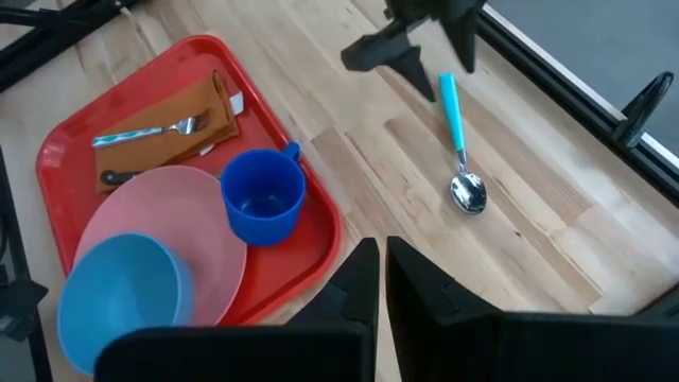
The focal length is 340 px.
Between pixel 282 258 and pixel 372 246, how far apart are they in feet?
1.133

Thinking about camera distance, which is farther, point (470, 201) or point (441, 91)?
point (441, 91)

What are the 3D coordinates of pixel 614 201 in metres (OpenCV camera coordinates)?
(0.295, 0.009, 0.372)

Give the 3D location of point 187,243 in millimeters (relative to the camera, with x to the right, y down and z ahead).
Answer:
(-209, 68, 458)

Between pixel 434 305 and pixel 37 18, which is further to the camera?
pixel 37 18

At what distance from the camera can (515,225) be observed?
0.386m

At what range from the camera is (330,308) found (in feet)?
0.204

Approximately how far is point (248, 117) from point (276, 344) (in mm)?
505

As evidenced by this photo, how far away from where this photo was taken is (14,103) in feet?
2.064

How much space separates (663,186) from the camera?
14.22 inches

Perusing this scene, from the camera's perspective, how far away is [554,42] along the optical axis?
1.381 m

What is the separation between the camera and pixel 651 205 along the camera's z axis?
36.3 centimetres

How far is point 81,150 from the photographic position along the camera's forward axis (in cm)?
54.8

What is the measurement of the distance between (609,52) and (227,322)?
5.358 feet

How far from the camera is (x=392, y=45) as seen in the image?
1.039ft

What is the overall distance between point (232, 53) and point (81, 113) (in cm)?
27.0

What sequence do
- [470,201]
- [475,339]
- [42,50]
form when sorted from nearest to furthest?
[475,339], [470,201], [42,50]
